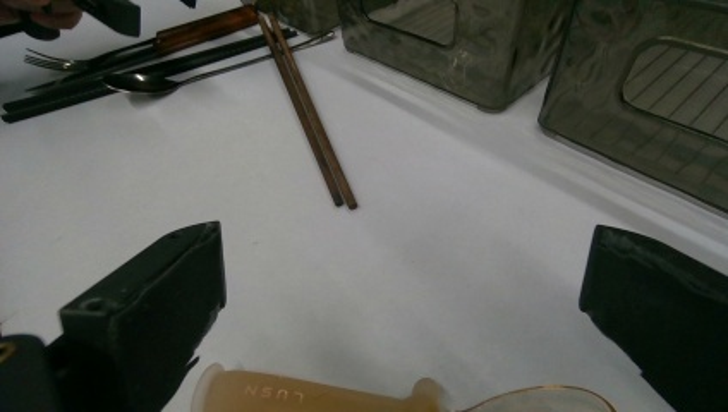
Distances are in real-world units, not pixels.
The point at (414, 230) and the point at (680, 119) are 119 millimetres apart.
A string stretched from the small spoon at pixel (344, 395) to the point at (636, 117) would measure 170 millimetres.
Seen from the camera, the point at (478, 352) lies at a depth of 133 millimetres.
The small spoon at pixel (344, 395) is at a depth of 124 millimetres.
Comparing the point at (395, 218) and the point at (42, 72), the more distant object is the point at (42, 72).
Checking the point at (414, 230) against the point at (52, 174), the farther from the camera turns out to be the point at (52, 174).
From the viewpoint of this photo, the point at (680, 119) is 152 millimetres away.
